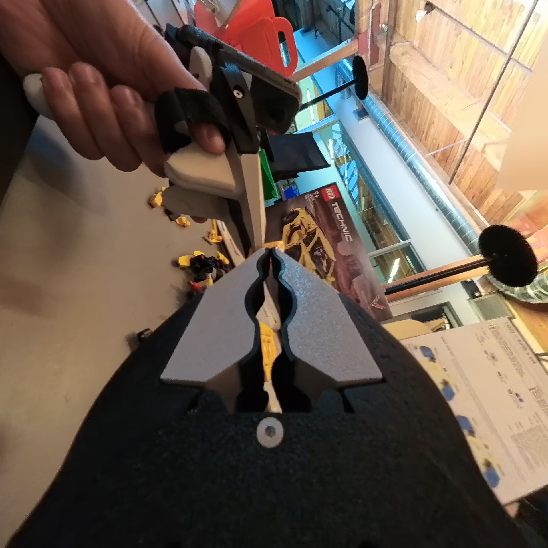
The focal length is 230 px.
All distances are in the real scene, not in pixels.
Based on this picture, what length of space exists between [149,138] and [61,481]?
171 mm

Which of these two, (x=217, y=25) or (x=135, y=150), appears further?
(x=217, y=25)

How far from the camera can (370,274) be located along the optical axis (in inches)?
21.73

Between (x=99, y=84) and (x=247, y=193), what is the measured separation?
10.2cm

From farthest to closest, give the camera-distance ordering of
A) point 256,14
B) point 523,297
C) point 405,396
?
1. point 523,297
2. point 256,14
3. point 405,396

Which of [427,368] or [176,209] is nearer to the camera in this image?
[176,209]

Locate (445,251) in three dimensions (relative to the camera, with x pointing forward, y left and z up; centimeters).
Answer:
(368.5, -274.7, 35.9)

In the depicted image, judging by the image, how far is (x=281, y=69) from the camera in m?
0.855

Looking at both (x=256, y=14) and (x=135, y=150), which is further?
(x=256, y=14)

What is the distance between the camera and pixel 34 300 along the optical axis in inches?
4.91

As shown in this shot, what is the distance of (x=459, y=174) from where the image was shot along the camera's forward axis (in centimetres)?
386.1

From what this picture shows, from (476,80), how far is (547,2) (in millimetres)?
1295

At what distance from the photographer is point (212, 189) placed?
0.483 ft

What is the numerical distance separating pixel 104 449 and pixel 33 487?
0.102 metres

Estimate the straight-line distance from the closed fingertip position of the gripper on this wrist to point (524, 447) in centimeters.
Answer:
63.8

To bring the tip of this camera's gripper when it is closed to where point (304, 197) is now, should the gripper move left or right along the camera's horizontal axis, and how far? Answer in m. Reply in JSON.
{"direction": "right", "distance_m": 0.085}

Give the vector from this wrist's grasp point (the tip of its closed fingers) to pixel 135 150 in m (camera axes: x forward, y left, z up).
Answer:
(0.008, 0.096, 0.071)

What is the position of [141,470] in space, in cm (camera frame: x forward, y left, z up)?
(4.4, 2.5, -3.8)

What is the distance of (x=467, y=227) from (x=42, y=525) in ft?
12.693

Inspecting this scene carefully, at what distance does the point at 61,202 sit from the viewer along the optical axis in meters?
0.158

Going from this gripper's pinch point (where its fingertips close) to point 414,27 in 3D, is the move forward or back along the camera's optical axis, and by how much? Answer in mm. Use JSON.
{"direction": "forward", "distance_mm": 3565}

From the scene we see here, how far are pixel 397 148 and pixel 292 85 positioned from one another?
4523 mm

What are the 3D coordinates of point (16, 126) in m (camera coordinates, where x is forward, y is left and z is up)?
(0.130, 0.145, 0.083)

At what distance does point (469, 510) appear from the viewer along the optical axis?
4.0cm

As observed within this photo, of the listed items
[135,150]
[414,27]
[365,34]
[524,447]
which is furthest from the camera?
[365,34]

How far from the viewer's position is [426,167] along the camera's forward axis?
3331 mm

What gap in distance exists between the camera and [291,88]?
21.0 cm
